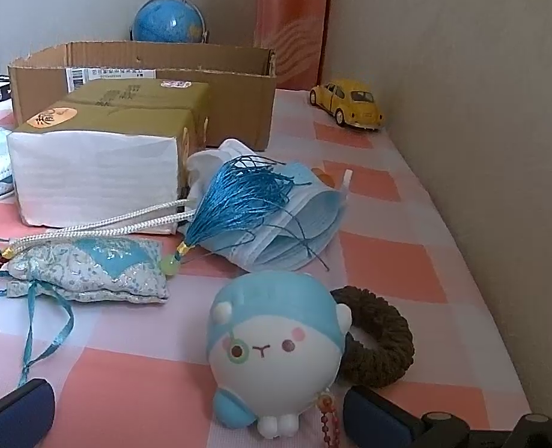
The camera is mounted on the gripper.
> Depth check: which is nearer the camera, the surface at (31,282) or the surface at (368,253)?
the surface at (31,282)
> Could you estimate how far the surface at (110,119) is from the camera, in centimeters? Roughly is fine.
22 centimeters
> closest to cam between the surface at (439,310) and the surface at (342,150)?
the surface at (439,310)
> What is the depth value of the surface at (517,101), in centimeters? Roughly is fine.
23 centimeters
